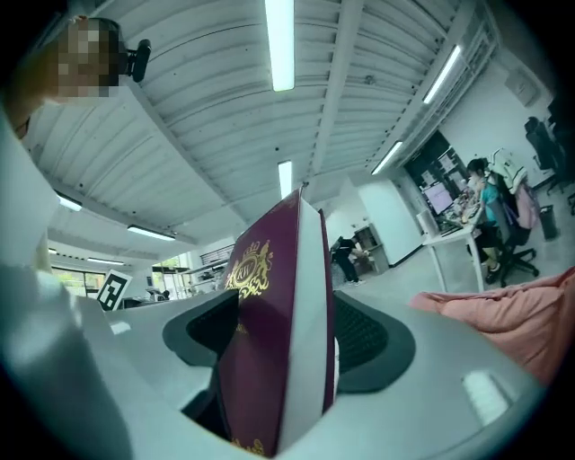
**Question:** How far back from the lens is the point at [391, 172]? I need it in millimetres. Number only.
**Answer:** 3662

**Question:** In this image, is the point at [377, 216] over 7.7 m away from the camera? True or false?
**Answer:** False.

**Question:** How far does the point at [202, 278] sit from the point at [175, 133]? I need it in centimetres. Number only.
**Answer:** 384.9

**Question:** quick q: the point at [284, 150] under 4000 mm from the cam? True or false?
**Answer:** True.

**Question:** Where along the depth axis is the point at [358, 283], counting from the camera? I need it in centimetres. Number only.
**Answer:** 299.9

